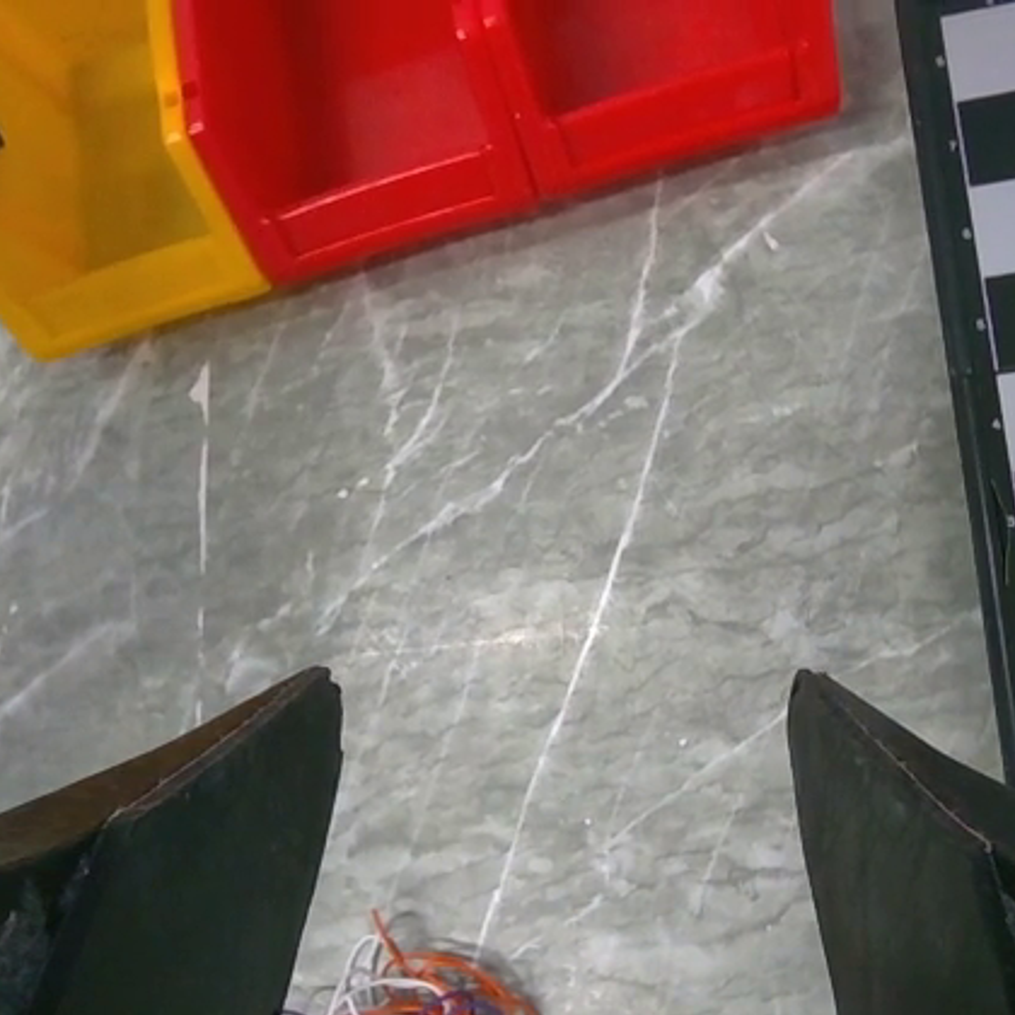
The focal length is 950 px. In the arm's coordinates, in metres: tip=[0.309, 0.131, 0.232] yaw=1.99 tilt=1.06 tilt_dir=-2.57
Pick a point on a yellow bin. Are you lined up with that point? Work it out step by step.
Yellow bin: at (90, 230)
Spot straight below the gripper: (737, 719)
Offset right in the picture ~ -0.307 m
Offset up in the picture ~ 0.235 m
Picture right, in the arm's axes = (cos(yaw), sin(yaw)) = (cos(1.99), sin(1.99)) = (-0.407, 0.913)
Picture up, in the arm's axes = (-sin(yaw), cos(yaw)) = (-0.913, -0.407)
Move = offset right * picture right + offset up * picture up = -0.307 * (-0.407, 0.913) + 0.235 * (-0.913, -0.407) = (-0.090, -0.376) m
Goal = tip + move = (0.309, 0.131) + (-0.090, -0.376) = (0.219, -0.245) m
Length of the move = sqrt((-0.090)**2 + (-0.376)**2) = 0.387 m
Lined up (within 0.02 m)? 0.387 >= 0.02, so no
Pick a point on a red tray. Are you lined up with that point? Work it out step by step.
Red tray: at (349, 126)
Spot straight below the gripper: (737, 719)
Offset right in the picture ~ -0.170 m
Offset up in the picture ~ 0.269 m
Picture right, in the arm's axes = (cos(yaw), sin(yaw)) = (cos(1.99), sin(1.99)) = (-0.407, 0.913)
Picture up, in the arm's axes = (-sin(yaw), cos(yaw)) = (-0.913, -0.407)
Move = offset right * picture right + offset up * picture up = -0.170 * (-0.407, 0.913) + 0.269 * (-0.913, -0.407) = (-0.176, -0.265) m
Goal = tip + move = (0.309, 0.131) + (-0.176, -0.265) = (0.133, -0.134) m
Length of the move = sqrt((-0.176)**2 + (-0.265)**2) = 0.318 m
Lined up (within 0.02 m)? 0.318 >= 0.02, so no
